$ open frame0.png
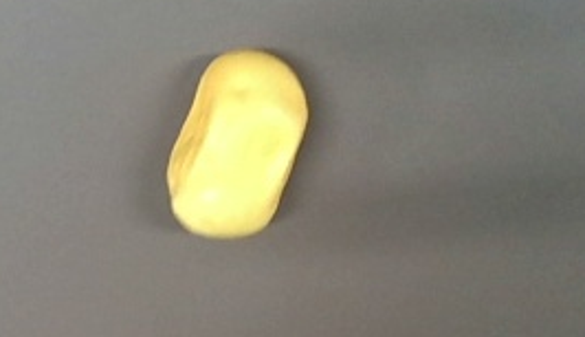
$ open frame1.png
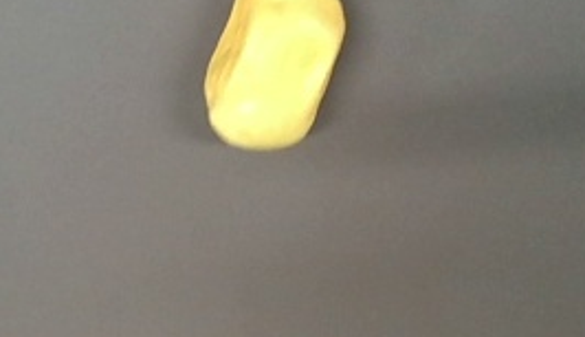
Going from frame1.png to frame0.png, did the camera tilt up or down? up
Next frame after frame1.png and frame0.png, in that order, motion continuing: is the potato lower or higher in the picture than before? lower
